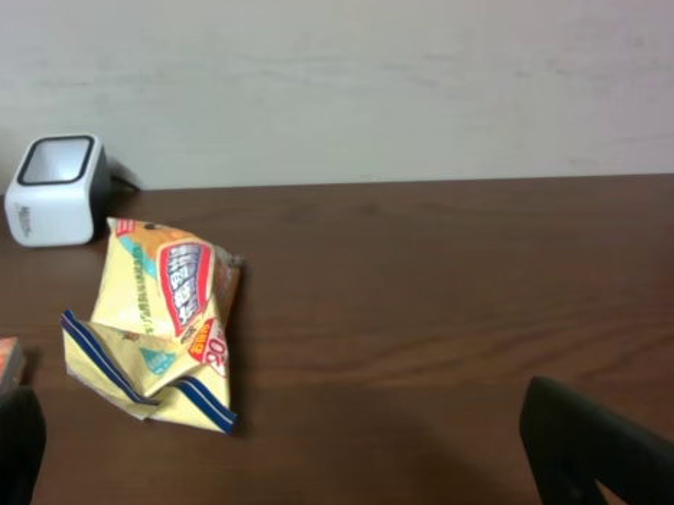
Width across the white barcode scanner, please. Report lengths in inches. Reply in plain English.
Something like 4.3 in.
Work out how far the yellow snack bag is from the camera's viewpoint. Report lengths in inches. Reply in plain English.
That's 11.2 in.
